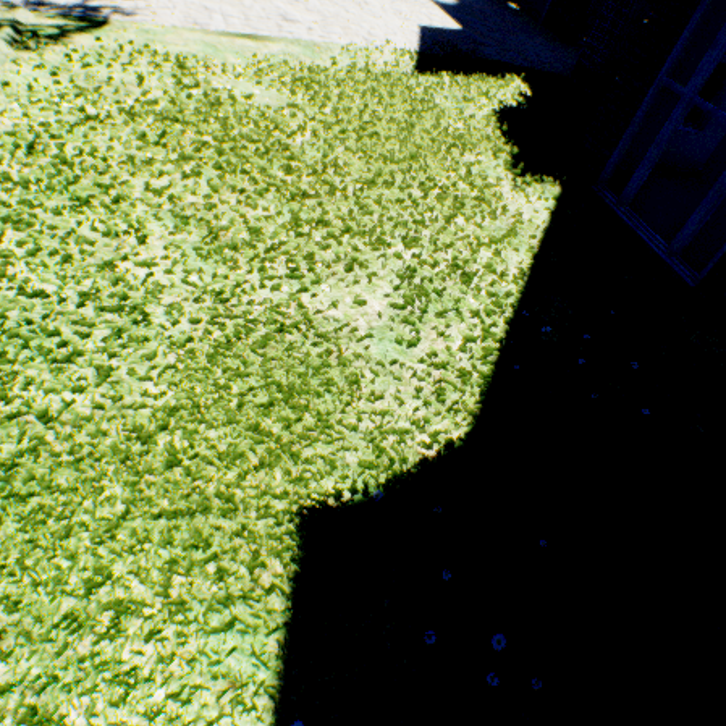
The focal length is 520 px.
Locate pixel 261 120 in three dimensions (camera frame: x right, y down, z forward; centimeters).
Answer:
(-158, -387, 807)

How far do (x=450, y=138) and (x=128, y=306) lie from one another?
6.33 m

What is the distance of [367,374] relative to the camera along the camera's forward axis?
5.19 meters

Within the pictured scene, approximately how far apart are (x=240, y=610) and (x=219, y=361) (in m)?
2.25

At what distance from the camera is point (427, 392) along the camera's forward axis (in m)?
5.03

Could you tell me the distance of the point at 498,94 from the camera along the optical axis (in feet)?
34.6

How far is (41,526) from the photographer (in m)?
3.85

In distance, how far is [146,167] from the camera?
23.2 feet

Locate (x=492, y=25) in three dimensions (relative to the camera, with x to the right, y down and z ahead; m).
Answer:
(4.10, -10.68, 15.09)

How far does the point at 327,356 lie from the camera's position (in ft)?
17.2

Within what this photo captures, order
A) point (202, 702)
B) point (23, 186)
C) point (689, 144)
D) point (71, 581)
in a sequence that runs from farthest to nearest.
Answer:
point (689, 144) → point (23, 186) → point (71, 581) → point (202, 702)

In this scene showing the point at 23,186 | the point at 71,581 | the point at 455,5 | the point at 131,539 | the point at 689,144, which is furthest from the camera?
the point at 455,5

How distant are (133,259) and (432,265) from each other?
335cm

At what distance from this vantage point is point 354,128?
827 centimetres

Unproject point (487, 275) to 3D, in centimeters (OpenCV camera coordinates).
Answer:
(156, -110, 621)

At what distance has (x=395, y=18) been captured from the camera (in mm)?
13228

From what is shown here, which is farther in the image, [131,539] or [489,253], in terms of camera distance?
[489,253]

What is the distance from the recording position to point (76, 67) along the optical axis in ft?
28.1

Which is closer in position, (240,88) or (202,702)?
(202,702)

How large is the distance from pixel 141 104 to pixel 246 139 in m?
1.81

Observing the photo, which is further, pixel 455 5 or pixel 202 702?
pixel 455 5

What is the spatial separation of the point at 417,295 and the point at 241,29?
28.3ft

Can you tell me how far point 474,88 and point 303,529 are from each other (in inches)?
393
